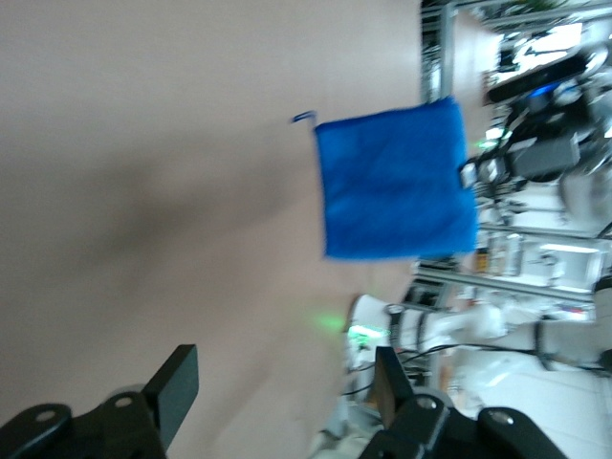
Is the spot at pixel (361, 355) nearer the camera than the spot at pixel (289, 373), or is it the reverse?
spot at pixel (289, 373)
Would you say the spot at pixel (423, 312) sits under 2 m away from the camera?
yes
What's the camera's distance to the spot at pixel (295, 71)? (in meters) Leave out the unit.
0.718
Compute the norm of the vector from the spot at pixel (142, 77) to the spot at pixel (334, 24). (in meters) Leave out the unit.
0.549
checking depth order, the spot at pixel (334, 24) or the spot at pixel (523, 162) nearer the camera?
spot at pixel (523, 162)
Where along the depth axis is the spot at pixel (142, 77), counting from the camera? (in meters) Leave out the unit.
0.436
